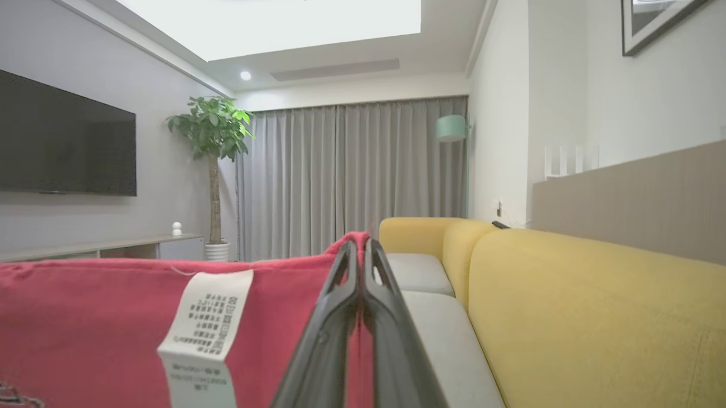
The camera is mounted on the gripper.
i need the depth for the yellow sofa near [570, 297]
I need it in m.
The depth is 0.45 metres.

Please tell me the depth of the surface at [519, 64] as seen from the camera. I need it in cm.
160 centimetres or so.

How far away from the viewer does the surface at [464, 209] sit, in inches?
About 129 inches from the camera.

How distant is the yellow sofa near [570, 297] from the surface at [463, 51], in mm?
Somewhere around 3062 millimetres.

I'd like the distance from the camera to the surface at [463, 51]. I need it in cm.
295 centimetres or so.

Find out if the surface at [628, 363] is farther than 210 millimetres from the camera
Yes.

